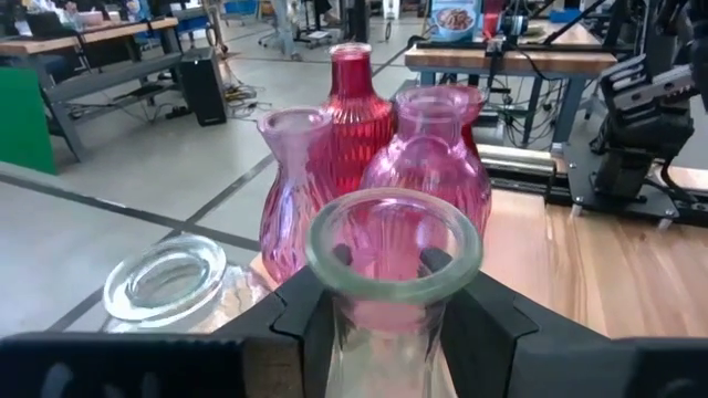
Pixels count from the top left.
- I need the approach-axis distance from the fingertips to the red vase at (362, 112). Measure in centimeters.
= 14.7
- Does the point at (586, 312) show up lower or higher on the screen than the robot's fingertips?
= lower
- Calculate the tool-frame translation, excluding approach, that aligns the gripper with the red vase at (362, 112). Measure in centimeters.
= 0.7 to the left, 3.0 up
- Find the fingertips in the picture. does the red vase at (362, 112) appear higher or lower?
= higher
